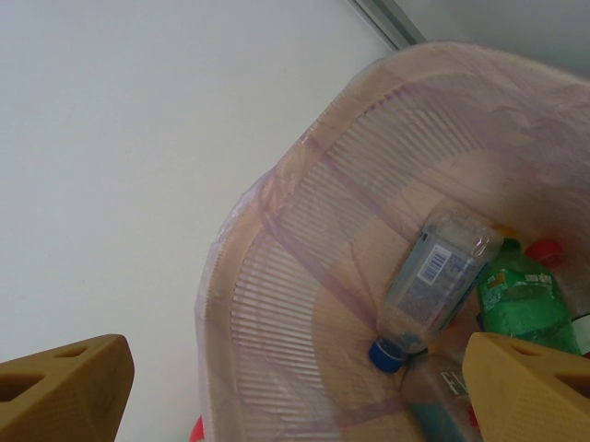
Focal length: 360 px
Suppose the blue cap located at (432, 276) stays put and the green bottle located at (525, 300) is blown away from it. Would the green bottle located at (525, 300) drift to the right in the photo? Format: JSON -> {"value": "yes"}
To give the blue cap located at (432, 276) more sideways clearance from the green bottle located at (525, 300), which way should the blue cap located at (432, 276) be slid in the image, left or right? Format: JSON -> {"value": "left"}
